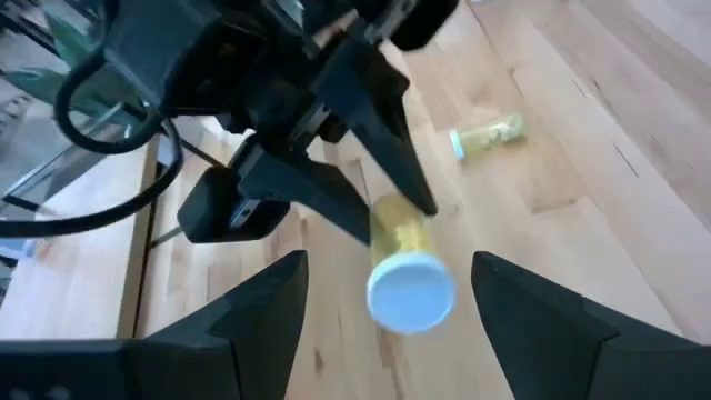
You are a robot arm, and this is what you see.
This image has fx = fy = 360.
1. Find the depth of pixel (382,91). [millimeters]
Pixel (382,91) sits about 177 millimetres away.
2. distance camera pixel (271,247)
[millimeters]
Pixel (271,247) sits about 414 millimetres away.
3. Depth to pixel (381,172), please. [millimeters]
Looks like 383 millimetres.
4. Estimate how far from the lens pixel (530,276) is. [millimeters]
Around 86 millimetres.
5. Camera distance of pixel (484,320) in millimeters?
It's roughly 97 millimetres from the lens.
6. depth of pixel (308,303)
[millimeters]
Close to 355 millimetres.
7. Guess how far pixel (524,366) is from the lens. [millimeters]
It's about 78 millimetres away.
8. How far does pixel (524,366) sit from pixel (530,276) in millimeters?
The distance is about 20 millimetres.
